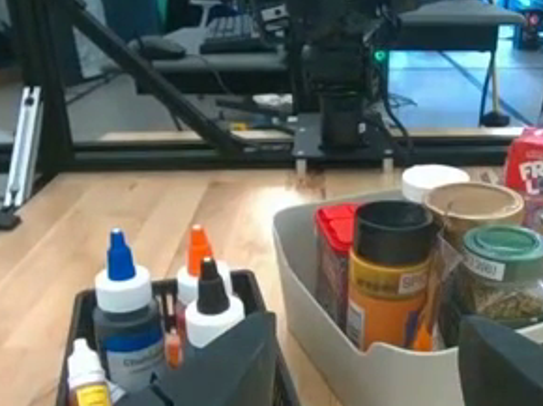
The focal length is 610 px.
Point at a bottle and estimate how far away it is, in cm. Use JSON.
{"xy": [130, 337], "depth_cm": 30.7}
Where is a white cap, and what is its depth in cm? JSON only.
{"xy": [425, 178], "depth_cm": 40.4}
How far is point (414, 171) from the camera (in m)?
0.415
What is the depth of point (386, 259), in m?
0.320
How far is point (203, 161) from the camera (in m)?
0.760
